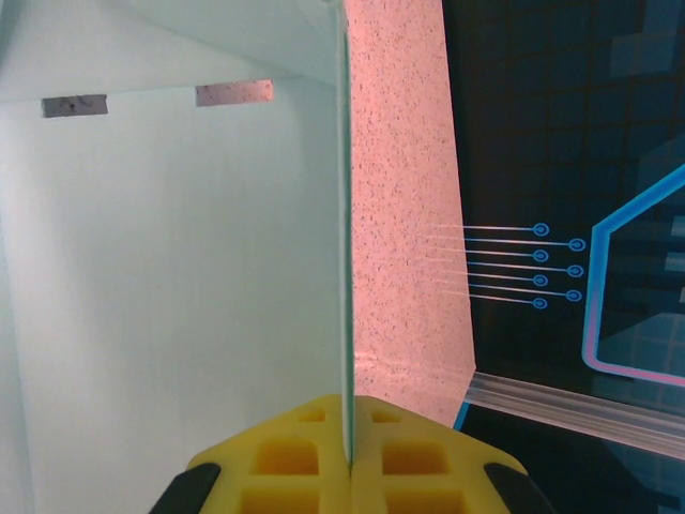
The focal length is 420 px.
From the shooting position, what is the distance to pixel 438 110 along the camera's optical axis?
414mm

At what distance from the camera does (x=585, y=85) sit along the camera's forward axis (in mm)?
401

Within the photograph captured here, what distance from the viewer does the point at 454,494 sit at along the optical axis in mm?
59

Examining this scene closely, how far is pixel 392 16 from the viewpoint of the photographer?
0.32 meters

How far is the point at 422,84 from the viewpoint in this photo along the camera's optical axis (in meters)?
0.38

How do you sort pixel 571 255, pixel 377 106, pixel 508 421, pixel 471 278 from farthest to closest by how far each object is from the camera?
pixel 508 421 → pixel 471 278 → pixel 571 255 → pixel 377 106

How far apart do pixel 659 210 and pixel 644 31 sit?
0.569 ft

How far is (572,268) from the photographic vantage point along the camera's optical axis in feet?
1.65

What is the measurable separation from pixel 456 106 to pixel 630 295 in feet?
0.98

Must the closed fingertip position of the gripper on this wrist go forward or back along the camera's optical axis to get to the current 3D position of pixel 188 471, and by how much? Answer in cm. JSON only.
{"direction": "back", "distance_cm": 3.1}

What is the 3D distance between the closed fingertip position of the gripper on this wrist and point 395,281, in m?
0.27

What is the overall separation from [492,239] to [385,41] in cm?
30.6

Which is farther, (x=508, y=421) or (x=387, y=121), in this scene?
(x=508, y=421)

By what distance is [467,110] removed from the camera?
0.47 m

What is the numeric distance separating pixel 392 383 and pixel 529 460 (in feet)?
1.07

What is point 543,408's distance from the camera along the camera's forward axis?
602 millimetres

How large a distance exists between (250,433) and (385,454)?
2.4cm

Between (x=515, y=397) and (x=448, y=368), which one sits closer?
(x=448, y=368)

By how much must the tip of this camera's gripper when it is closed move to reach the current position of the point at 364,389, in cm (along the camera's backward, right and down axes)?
(-23.7, 1.5, 6.6)

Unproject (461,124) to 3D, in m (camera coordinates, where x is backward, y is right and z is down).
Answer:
(-0.478, 0.135, -0.156)

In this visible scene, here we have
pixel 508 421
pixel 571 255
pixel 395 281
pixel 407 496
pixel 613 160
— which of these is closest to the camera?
pixel 407 496

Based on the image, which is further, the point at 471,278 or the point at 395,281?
the point at 471,278

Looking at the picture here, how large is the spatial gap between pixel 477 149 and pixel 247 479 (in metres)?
0.48

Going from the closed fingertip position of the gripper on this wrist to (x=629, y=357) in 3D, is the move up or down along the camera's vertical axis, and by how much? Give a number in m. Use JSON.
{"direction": "down", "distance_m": 0.087}

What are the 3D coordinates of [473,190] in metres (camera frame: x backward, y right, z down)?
(-0.512, 0.158, -0.087)

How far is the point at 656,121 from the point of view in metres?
0.39

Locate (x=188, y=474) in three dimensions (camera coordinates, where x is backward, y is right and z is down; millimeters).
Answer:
(-61, -23, 32)
